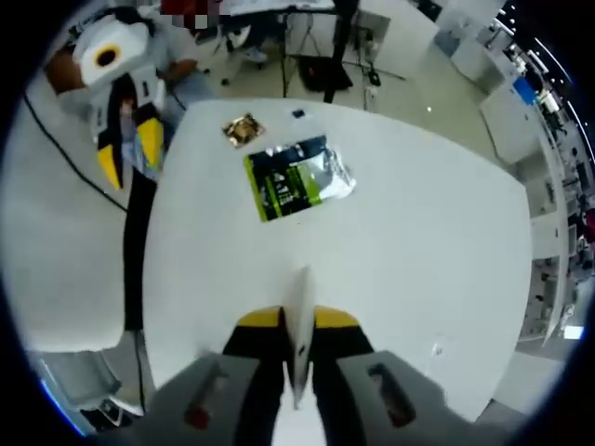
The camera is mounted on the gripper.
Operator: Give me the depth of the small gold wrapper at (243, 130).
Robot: Approximately 311 mm.
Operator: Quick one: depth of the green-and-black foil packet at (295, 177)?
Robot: Approximately 299 mm.
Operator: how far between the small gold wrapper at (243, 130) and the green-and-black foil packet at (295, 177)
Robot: Approximately 133 mm.
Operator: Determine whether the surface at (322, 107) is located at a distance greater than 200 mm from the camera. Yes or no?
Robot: Yes.
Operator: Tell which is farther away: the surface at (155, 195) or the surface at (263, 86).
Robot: The surface at (263, 86).
